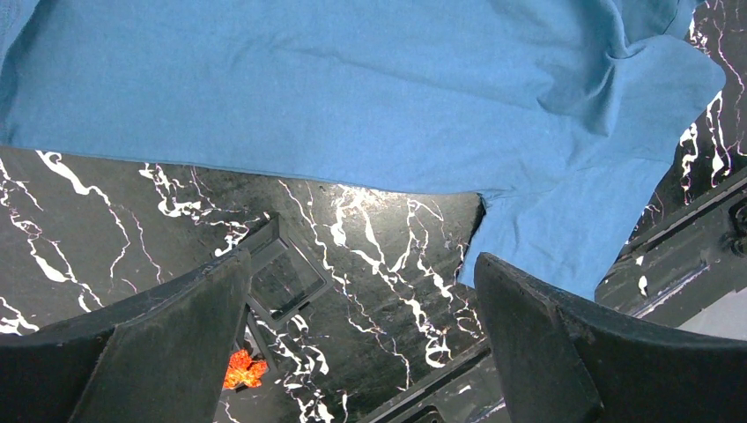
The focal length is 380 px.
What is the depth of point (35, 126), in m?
0.264
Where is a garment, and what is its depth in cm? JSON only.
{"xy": [522, 101], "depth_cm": 34.4}
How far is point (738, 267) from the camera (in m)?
0.463
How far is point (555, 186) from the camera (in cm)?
35.7
